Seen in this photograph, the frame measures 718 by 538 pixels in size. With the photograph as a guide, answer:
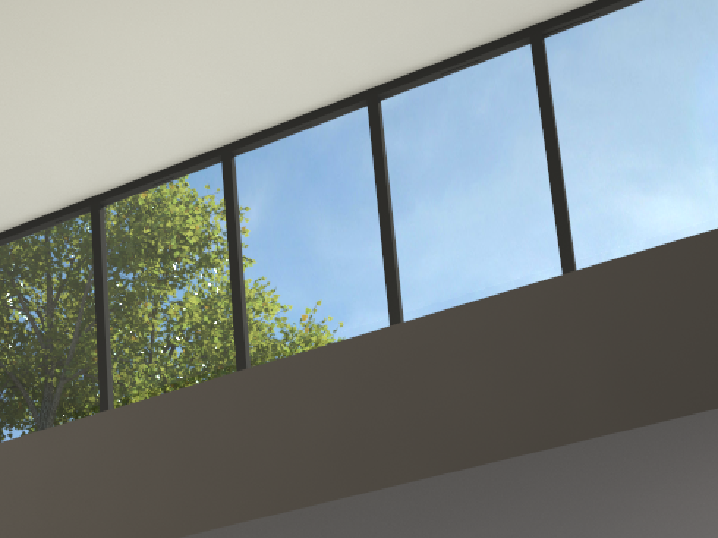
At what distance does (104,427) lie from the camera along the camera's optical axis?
4.19 meters

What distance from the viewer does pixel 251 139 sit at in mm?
7524

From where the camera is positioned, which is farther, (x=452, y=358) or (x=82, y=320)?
(x=82, y=320)

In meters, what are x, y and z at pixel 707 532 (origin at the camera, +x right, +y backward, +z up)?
(1.19, -4.37, -0.87)

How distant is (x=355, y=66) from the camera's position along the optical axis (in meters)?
7.18

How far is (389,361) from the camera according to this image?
12.8ft

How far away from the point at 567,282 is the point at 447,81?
355 centimetres

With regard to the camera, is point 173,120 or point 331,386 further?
point 173,120

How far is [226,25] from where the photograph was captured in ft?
22.3

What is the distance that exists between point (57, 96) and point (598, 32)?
8.92 ft

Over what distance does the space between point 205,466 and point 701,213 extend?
320cm

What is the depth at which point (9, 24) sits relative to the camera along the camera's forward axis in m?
6.59

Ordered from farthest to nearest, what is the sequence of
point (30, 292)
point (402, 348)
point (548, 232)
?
point (30, 292)
point (548, 232)
point (402, 348)

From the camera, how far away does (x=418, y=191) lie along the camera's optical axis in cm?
698

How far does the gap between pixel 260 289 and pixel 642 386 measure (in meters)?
3.78

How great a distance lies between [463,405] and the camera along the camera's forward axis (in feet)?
12.2

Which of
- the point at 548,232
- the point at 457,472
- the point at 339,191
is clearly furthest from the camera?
the point at 339,191

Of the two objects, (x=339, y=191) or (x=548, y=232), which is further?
(x=339, y=191)

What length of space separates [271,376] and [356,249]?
2.98 metres

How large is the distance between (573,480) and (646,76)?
3357 millimetres

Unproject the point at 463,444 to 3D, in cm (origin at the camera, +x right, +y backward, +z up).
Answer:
(30, -367, -48)

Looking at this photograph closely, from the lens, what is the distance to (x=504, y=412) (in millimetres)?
3673

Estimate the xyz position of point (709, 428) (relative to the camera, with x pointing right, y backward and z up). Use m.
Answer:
(0.95, -3.57, -0.43)
